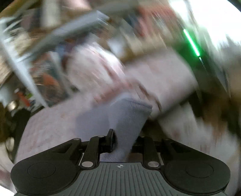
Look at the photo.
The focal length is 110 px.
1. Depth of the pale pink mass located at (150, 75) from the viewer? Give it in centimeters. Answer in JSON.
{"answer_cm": 38.8}
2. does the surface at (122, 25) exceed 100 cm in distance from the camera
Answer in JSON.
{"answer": false}
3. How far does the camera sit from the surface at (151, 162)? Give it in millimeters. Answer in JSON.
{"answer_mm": 61}
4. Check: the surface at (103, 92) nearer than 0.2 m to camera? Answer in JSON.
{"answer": false}
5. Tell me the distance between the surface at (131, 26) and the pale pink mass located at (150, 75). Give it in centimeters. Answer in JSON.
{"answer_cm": 30.3}
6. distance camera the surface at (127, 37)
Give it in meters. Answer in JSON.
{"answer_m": 0.492}
